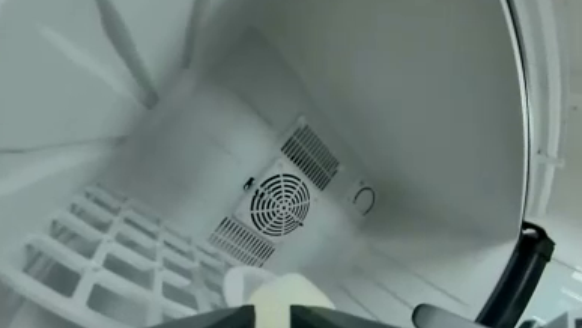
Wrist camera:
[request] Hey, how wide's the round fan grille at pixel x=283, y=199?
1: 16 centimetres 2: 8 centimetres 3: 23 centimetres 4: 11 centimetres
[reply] 2
